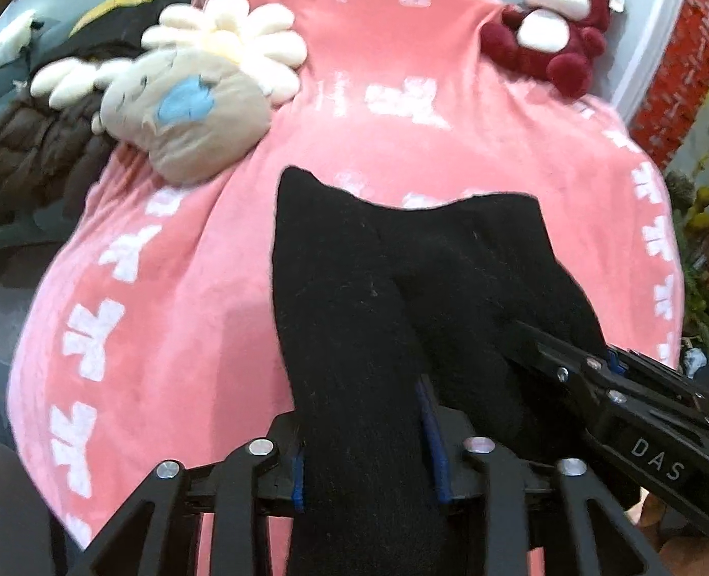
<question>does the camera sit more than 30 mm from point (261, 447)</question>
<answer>Yes</answer>
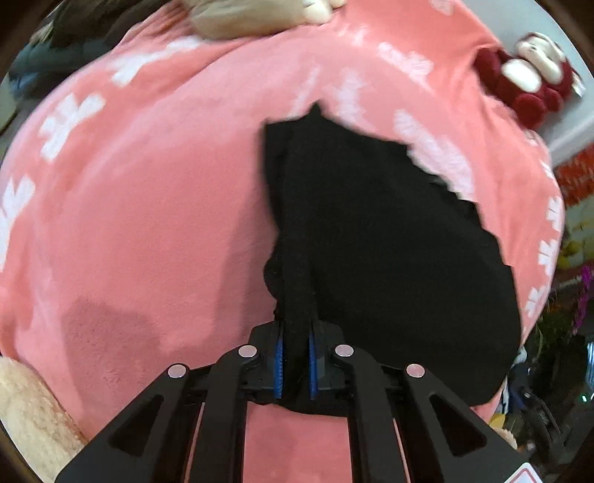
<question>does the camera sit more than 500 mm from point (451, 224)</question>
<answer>No</answer>
